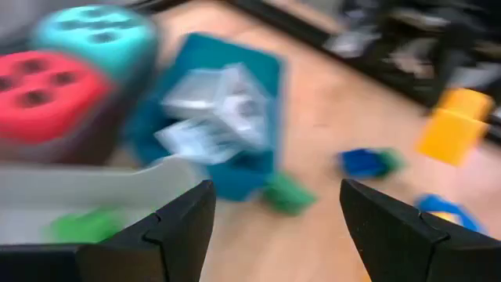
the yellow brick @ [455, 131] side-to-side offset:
Right: 15 centimeters.
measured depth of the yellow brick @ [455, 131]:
19 centimeters.
